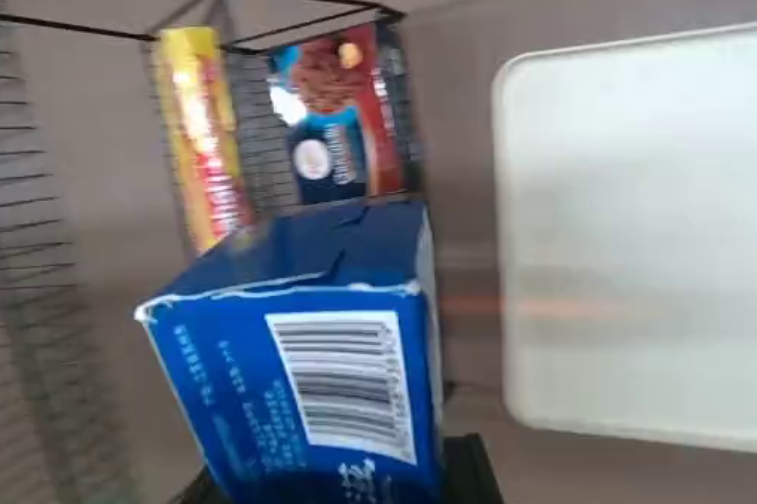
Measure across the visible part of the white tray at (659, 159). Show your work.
Physical size ≈ 38.0 cm
Edges: (631, 436), (668, 35)
Size in pixels = √((668 - 631)² + (436 - 35)²) = 403 px
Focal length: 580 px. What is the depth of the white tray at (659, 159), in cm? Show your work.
Distance = focal length · physical size / size in pixels = 580 · 38.0 / 403 = 54.7 cm
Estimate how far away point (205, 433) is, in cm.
10.6
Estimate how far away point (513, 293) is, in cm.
59.3
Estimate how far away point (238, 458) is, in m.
0.11
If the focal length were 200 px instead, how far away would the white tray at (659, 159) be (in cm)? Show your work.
Distance = focal length · physical size / size in pixels = 200 · 38.0 / 403 = 18.9 cm
